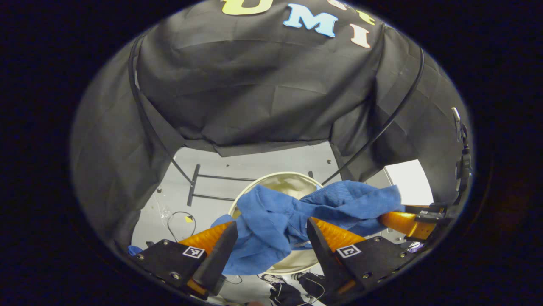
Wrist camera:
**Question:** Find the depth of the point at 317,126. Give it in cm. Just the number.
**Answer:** 104.1

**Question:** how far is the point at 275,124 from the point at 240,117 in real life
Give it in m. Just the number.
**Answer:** 0.247

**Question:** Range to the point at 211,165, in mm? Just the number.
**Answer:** 852

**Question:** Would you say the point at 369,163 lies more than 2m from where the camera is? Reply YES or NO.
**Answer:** NO

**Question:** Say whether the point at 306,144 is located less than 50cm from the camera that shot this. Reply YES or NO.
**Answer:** NO

